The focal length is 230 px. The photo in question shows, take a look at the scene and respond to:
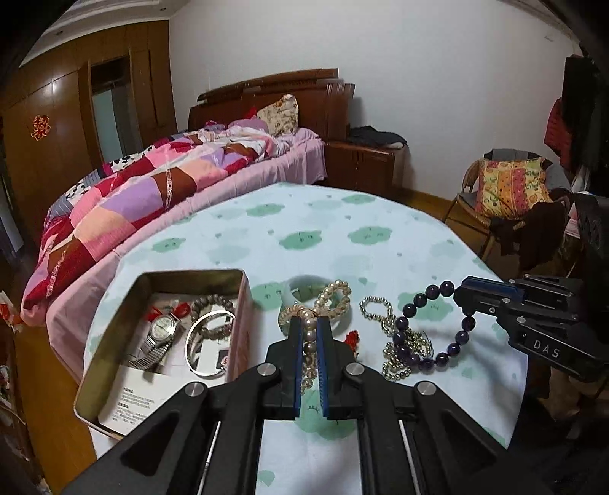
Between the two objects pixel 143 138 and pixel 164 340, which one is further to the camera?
pixel 143 138

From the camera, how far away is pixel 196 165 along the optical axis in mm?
983

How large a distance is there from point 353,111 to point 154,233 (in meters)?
1.720

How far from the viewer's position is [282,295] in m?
0.234

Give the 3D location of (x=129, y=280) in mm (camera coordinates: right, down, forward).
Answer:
(-281, 28, 291)

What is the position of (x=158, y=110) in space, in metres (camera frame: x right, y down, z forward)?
(-2.107, -2.166, 2.299)

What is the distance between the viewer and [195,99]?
7.484 feet

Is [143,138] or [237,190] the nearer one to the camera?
[237,190]

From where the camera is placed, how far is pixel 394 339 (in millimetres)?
205

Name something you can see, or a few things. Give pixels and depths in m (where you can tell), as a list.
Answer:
- open tin box [114,335]: 0.180 m
- gold bead chain [385,320]
- pearl necklace [335,295]
- bed [152,197]: 0.761 m
- silver watch [158,335]: 0.209 m
- chair [470,176]: 0.956 m

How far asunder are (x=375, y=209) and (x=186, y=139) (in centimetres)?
144.5

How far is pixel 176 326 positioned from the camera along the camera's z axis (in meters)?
0.221

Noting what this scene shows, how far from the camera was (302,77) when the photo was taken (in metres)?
1.480

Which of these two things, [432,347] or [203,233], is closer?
[432,347]

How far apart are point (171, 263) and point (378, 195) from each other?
151.2 cm

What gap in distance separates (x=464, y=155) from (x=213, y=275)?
1917 mm

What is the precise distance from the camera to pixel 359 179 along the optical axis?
61.87 inches

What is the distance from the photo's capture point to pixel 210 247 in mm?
351
